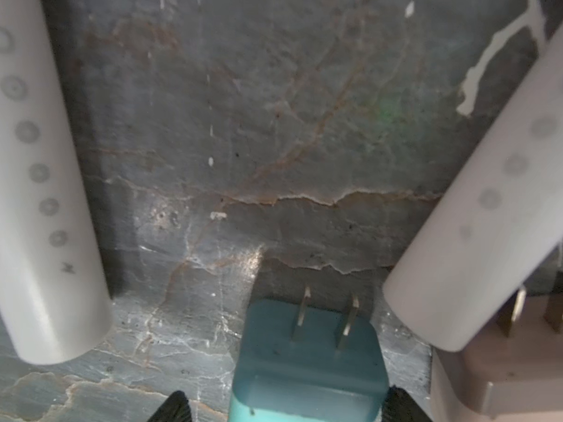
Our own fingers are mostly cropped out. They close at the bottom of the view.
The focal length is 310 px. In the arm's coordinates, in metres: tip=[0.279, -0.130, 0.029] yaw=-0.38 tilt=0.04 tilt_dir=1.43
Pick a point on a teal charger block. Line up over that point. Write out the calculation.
Teal charger block: pixel (308, 389)
Where the gripper would land: (287, 413)
Gap right in the picture ≈ 0.005 m
Gap up in the picture ≈ 0.019 m
Picture right, in the arm's axes = (cos(yaw), sin(yaw)) = (cos(-0.38), sin(-0.38)) = (0.929, -0.371)
Picture up, in the arm's axes = (-sin(yaw), cos(yaw)) = (0.371, 0.929)
Move = gap right × picture right + gap up × picture up = 0.005 × (0.929, -0.371) + 0.019 × (0.371, 0.929) = (0.012, 0.016) m
Goal = tip + move = (0.279, -0.130) + (0.012, 0.016) = (0.291, -0.114) m
Length of the move = √(0.012² + 0.016²) = 0.02000 m
Lined up to begin with (within 0.02 m)? 0.02000 ≥ 0.02, so no
